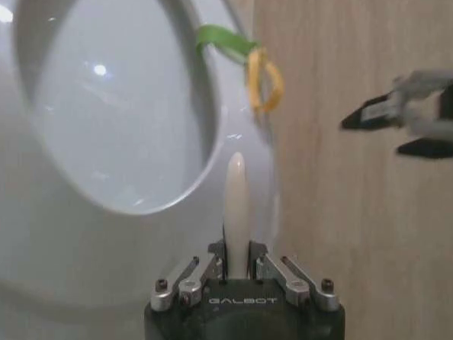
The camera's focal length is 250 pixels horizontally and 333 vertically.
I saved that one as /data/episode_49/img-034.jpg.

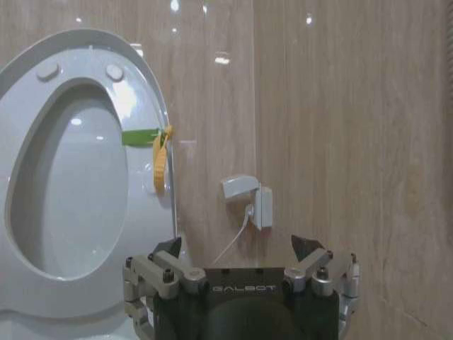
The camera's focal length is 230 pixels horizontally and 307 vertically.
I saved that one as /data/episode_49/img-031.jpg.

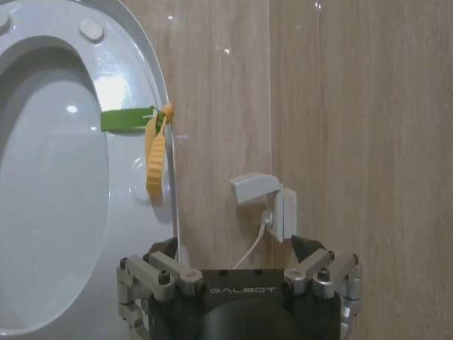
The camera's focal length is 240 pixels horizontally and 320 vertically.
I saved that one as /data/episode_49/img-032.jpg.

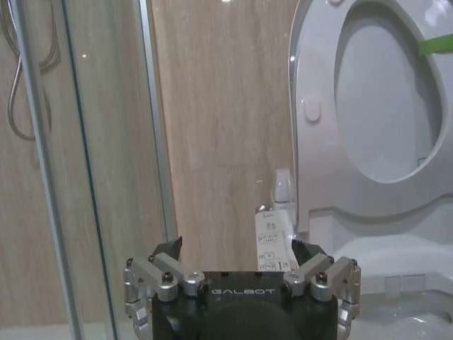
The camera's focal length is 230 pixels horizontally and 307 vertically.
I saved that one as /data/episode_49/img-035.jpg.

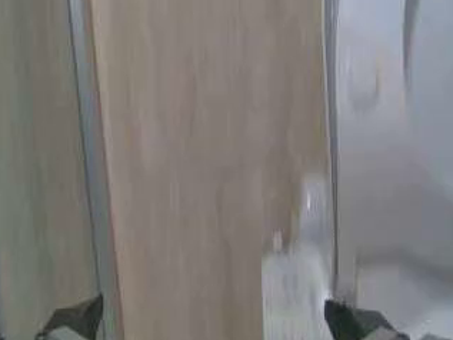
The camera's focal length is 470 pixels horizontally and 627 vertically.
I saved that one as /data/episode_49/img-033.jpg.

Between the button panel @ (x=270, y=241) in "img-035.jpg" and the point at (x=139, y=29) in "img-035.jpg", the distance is 65.1 cm.
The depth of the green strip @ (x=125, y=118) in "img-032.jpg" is 31.6 cm.
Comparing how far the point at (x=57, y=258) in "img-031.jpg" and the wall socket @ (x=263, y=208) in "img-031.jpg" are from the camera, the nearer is the point at (x=57, y=258) in "img-031.jpg".
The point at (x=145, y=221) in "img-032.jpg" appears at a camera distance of 29.5 cm.
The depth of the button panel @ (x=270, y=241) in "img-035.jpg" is 53.1 cm.
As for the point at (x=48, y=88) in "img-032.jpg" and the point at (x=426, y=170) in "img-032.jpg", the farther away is the point at (x=48, y=88) in "img-032.jpg".
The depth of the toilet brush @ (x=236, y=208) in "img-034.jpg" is 18.4 cm.
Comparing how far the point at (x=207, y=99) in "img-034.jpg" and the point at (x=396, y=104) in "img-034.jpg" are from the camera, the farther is the point at (x=207, y=99) in "img-034.jpg".
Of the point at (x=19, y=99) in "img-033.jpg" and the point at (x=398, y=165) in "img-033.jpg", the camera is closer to the point at (x=398, y=165) in "img-033.jpg".
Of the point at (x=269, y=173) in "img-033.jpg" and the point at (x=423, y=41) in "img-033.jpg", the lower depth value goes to the point at (x=423, y=41) in "img-033.jpg".
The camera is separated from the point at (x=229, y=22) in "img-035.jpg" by 78.2 cm.
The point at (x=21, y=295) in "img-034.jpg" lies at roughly 19.7 cm from the camera.
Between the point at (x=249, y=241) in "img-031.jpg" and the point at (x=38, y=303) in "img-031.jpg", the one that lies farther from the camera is the point at (x=249, y=241) in "img-031.jpg".
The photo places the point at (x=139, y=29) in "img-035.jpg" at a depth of 74.9 cm.
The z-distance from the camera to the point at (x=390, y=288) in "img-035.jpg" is 46.4 cm.
